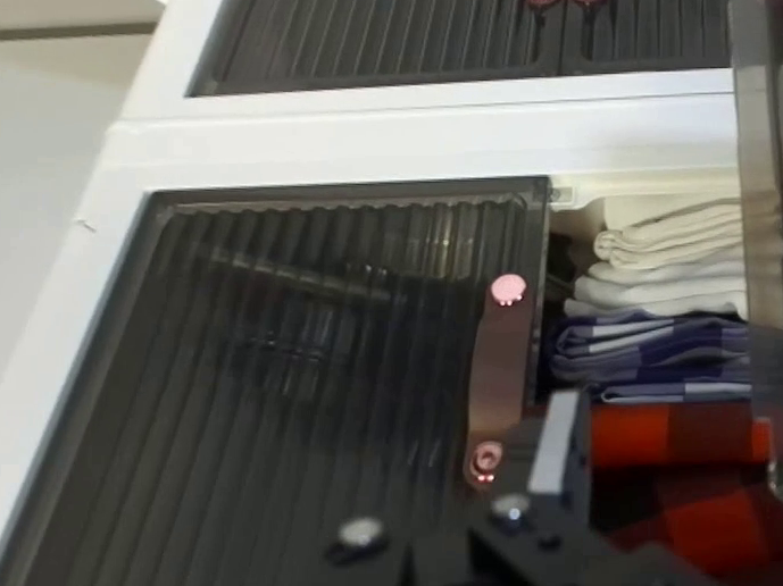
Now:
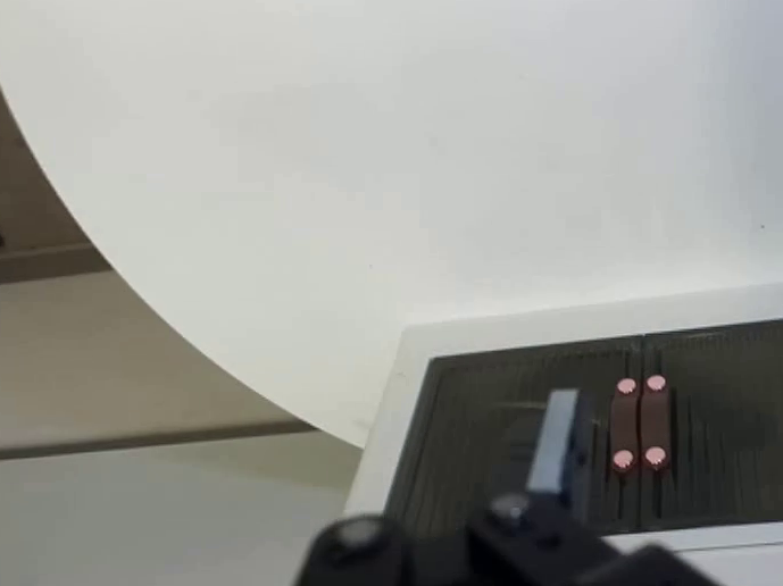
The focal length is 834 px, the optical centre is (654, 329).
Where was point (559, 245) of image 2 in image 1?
out of view
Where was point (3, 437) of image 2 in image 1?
out of view
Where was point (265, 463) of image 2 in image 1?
[104, 65]
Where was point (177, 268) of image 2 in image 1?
out of view
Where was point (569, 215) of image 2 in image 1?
out of view
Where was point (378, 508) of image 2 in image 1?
[197, 44]
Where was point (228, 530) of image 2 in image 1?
[63, 140]
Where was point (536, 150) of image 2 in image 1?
out of view
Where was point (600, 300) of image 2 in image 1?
out of view
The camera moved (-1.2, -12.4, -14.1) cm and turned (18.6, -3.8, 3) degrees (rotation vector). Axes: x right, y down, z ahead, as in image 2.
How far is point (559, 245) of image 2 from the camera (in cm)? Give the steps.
Match in image 1: out of view, so can't triangulate
Estimated depth ~ 74.6 cm
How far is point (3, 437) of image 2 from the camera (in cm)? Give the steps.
Match in image 1: out of view, so can't triangulate
Estimated depth ~ 128.0 cm
